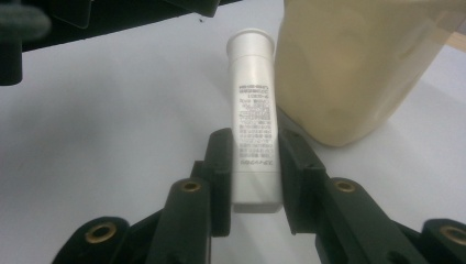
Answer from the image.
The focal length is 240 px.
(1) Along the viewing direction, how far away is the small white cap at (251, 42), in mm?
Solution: 100mm
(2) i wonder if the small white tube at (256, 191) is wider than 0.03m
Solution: no
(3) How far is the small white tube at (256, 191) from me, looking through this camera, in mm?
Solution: 75mm
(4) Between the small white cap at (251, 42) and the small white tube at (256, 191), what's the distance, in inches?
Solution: 2.4in
